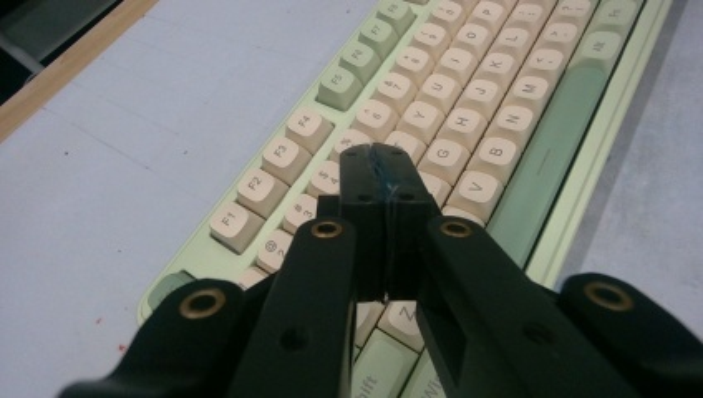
range to the point at (191, 262) ... 6.2 in
the point at (677, 100) z-depth ... 6.8 in
the point at (441, 116) depth from viewpoint ... 6.6 in
